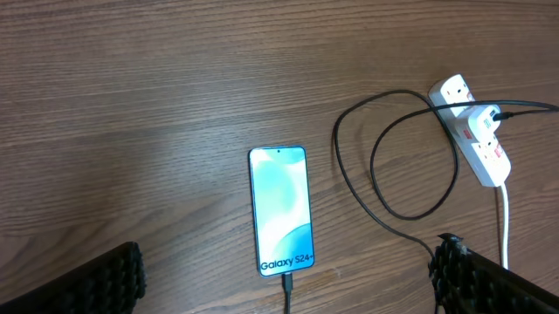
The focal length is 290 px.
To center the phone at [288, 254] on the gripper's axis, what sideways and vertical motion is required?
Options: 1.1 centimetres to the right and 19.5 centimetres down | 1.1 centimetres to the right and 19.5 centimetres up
1.1 centimetres to the right and 19.5 centimetres down
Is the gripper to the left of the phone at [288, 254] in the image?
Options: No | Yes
Yes
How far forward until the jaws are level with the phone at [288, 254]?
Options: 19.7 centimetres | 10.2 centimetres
19.7 centimetres
